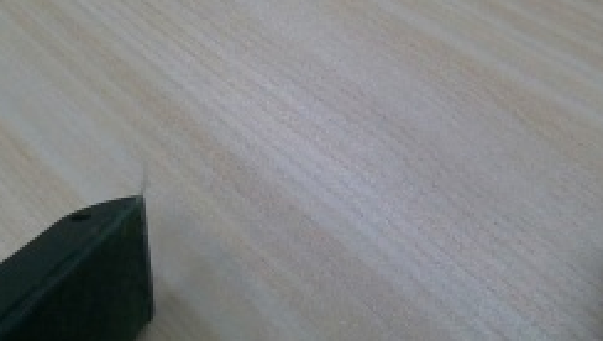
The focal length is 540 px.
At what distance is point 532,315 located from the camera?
94 millimetres

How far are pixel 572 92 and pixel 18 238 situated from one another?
12.0 cm

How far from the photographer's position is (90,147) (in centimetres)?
11.9

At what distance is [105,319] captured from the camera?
0.073m

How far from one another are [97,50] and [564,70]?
10.9 centimetres

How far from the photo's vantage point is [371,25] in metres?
0.129

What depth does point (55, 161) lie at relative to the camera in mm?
118

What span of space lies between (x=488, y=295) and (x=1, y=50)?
0.406 feet

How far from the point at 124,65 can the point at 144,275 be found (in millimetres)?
62

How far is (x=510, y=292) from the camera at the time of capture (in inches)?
3.79

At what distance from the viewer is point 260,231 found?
0.106m

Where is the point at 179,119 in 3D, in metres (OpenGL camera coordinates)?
(-0.026, 0.011, -0.121)

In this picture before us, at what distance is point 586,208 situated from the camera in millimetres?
103

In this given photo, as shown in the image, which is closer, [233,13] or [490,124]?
[490,124]

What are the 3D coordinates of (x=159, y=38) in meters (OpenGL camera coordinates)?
(-0.034, 0.032, -0.132)

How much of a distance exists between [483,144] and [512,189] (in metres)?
0.012

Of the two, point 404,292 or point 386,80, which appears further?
point 386,80

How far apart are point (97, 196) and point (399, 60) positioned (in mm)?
72

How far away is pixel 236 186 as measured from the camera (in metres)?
0.112

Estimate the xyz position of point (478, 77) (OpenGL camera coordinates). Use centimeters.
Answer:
(4.0, 2.1, -12.0)

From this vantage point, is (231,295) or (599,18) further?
(599,18)
